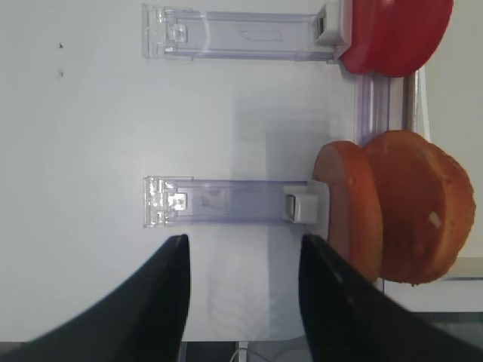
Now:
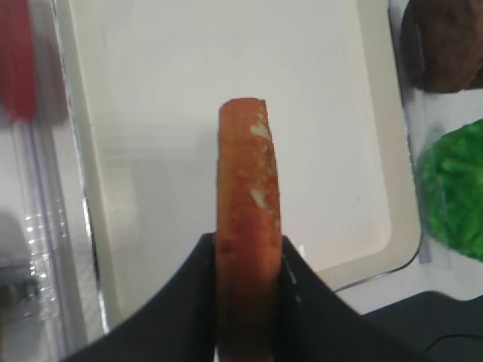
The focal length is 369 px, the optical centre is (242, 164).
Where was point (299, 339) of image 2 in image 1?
on the gripper
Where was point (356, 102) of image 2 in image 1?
out of view
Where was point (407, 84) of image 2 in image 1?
out of view
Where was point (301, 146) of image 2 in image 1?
out of view
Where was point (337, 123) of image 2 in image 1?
out of view
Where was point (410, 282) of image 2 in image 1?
out of view
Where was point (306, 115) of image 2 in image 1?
out of view
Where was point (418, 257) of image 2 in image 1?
out of view
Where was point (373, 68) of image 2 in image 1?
out of view
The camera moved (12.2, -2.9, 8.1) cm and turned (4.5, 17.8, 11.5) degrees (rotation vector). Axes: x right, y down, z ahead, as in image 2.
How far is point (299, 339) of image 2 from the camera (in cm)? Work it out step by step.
Same point in image 1: it moves with the camera, so can't triangulate
Depth by eye ≈ 6.7 cm
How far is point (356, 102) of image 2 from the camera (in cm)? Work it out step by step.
Same point in image 1: out of view, so can't triangulate
Depth by eye ≈ 31.7 cm
